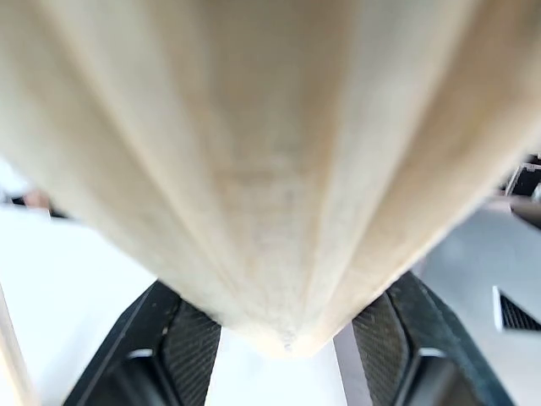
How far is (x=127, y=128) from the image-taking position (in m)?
0.035

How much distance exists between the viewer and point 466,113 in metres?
0.034

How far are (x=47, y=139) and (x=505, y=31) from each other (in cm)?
6.0

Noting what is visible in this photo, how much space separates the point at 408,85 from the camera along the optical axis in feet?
0.106

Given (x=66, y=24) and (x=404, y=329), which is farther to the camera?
(x=404, y=329)

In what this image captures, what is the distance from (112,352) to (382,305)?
0.202 ft

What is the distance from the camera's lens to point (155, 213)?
43 millimetres

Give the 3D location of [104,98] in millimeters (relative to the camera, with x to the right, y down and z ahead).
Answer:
(-22, -15, 33)

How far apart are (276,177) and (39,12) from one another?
1.31 inches

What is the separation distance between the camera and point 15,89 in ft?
0.106

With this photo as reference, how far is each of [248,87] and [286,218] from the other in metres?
0.021

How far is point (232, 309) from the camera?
2.59 inches

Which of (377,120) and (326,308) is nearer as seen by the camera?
(377,120)

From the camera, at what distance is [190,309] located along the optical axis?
63 millimetres

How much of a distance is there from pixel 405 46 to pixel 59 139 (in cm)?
4.7

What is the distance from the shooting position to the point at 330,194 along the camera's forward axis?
0.133 feet

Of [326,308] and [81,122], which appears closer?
[81,122]

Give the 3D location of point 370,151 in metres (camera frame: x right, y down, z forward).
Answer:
(0.013, -0.010, 0.037)

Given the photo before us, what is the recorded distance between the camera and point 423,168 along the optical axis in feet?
0.129

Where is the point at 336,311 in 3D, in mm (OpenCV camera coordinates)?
(15, 24, 68)

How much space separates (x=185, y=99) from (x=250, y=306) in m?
0.049
